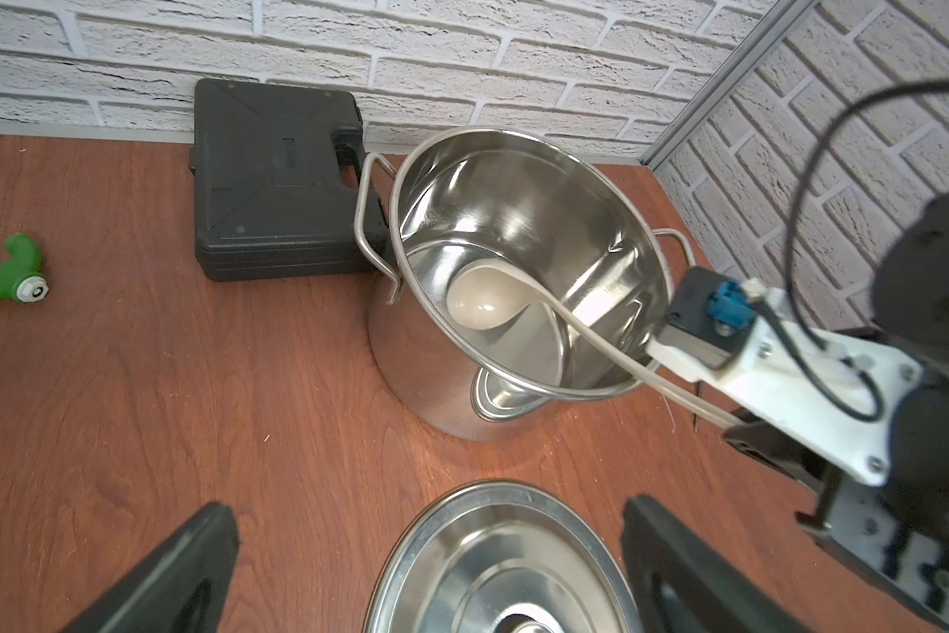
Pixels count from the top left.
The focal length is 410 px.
> What is the fingertip distance to the stockpot at pixel [521, 202]?
0.399 metres.
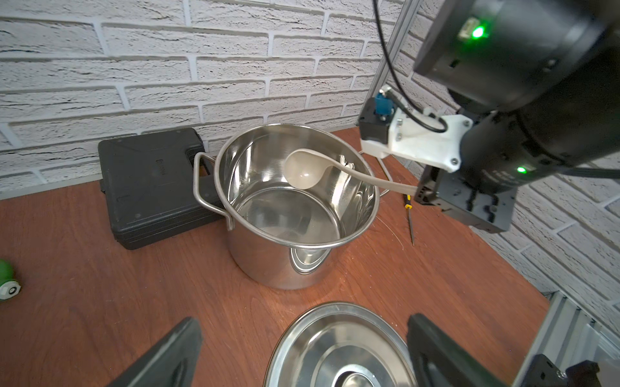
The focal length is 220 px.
> What is the fingertip distance to the pot at pixel [262, 257]?
0.235 metres.
